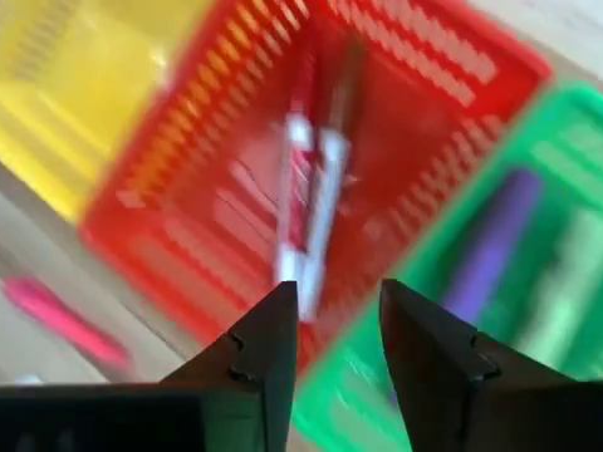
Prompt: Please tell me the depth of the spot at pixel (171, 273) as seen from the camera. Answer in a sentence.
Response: Along the camera's viewing axis, the spot at pixel (171, 273) is 18 cm out.

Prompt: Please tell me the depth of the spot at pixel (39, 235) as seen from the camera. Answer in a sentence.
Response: Along the camera's viewing axis, the spot at pixel (39, 235) is 24 cm out.

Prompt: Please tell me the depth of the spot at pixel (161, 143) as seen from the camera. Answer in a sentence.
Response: Along the camera's viewing axis, the spot at pixel (161, 143) is 17 cm out.

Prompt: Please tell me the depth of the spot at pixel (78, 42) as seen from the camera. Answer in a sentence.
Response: Along the camera's viewing axis, the spot at pixel (78, 42) is 22 cm out.

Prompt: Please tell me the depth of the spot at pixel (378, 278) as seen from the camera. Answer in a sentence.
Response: Along the camera's viewing axis, the spot at pixel (378, 278) is 19 cm out.

